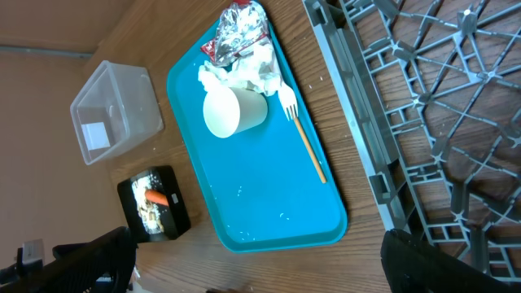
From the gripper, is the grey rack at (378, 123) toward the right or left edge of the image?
right

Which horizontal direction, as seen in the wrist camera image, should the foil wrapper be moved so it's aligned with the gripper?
right

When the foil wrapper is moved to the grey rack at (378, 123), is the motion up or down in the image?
down

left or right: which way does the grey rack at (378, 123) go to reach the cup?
left

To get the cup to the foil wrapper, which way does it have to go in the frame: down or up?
up

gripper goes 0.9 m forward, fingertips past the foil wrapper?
yep

